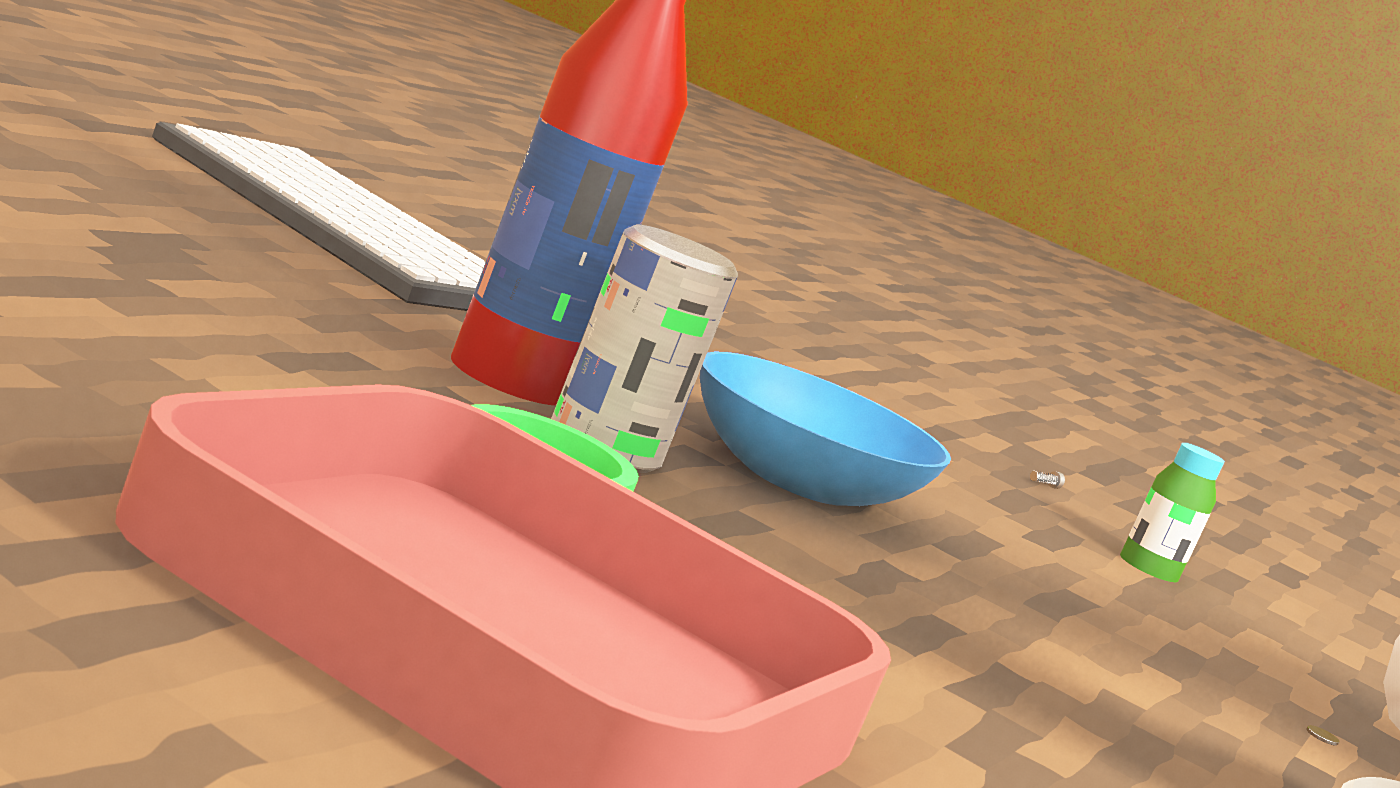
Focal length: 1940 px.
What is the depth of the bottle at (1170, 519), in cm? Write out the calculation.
Real size ~ 8.9 cm
Opposite edges: (1146, 572), (1204, 450)
Size in the image = sqrt((1204 - 1146)**2 + (572 - 450)**2) = 135 px
Depth = focal length * real size / size in the image = 1940 * 8.9 / 135 = 127.9 cm
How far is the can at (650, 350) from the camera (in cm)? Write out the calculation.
Real size ~ 6.5 cm
Opposite edges: (587, 325), (699, 370)
Size in the image = sqrt((699 - 587)**2 + (370 - 325)**2) = 121 px
Depth = focal length * real size / size in the image = 1940 * 6.5 / 121 = 104.2 cm
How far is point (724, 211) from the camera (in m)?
2.204
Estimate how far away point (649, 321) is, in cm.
102.0
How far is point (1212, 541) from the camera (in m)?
1.479
